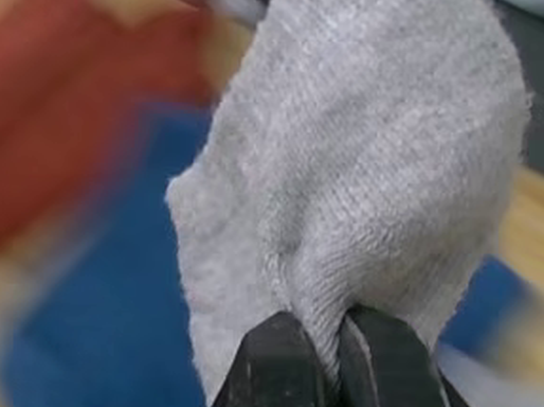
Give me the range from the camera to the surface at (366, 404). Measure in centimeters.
I'd say 7.2 cm.

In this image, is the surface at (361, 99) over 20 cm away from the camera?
no

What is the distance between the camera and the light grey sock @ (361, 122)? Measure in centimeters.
Looks like 9.8 cm.

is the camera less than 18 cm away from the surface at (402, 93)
yes

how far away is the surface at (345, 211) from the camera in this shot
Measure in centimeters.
It's 9.4 cm away.

